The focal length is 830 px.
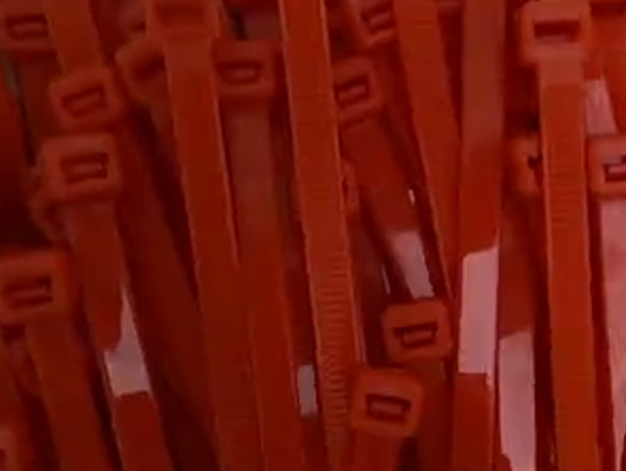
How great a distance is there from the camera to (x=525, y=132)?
112mm

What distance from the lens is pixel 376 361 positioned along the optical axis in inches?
4.50

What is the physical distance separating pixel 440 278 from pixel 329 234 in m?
0.017

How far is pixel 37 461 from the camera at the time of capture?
0.371 ft

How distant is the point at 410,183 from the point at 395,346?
23mm

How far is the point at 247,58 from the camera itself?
0.113 meters

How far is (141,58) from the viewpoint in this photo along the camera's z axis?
114mm

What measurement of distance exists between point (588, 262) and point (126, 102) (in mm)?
65

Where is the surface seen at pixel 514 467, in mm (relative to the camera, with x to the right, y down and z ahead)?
(28, 32, 111)

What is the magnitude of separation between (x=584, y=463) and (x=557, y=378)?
13mm

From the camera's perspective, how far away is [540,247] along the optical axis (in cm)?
11.2

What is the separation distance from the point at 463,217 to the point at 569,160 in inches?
0.63

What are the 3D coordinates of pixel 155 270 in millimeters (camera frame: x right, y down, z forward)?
(-21, 5, 116)

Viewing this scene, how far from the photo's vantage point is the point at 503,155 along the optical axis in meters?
0.112

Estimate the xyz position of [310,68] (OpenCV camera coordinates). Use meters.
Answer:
(0.000, -0.021, 0.110)

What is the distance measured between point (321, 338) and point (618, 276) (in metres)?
0.041

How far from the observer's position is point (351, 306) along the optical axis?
0.111m

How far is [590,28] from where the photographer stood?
0.349 feet
